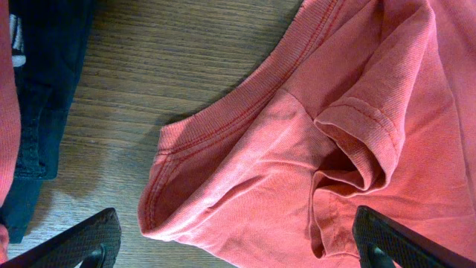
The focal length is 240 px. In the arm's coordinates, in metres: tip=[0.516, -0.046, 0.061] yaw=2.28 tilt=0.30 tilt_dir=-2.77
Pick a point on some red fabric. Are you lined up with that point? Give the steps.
Red fabric: pixel (341, 132)
Going straight down, the gripper lands at: (228, 178)
Error right in the picture ≈ 0.061 m
Error up in the picture ≈ 0.028 m
Picture right, in the arm's axes = (cos(yaw), sin(yaw)) = (cos(2.28), sin(2.28)) = (-0.651, 0.759)
Picture up, in the arm's axes = (-sin(yaw), cos(yaw)) = (-0.759, -0.651)
Move = error right × picture right + error up × picture up = 0.061 × (-0.651, 0.759) + 0.028 × (-0.759, -0.651) = (-0.061, 0.028) m
New position = tip + move = (0.516, -0.046) + (-0.061, 0.028) = (0.455, -0.018) m
Length of the move = √((-0.061)² + 0.028²) = 0.067 m
Lined up (within 0.02 m)? 0.067 ≥ 0.02, so no
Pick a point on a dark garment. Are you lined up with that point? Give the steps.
Dark garment: pixel (56, 19)
Going straight down, the gripper lands at: (228, 178)
Error right in the picture ≈ -0.080 m
Error up in the picture ≈ 0.082 m
Picture right, in the arm's axes = (cos(yaw), sin(yaw)) = (cos(2.28), sin(2.28)) = (-0.651, 0.759)
Picture up, in the arm's axes = (-sin(yaw), cos(yaw)) = (-0.759, -0.651)
Move = error right × picture right + error up × picture up = -0.080 × (-0.651, 0.759) + 0.082 × (-0.759, -0.651) = (-0.010, -0.114) m
New position = tip + move = (0.516, -0.046) + (-0.010, -0.114) = (0.506, -0.160) m
Length of the move = √((-0.010)² + (-0.114)²) = 0.114 m
Lined up (within 0.02 m)? 0.114 ≥ 0.02, so no
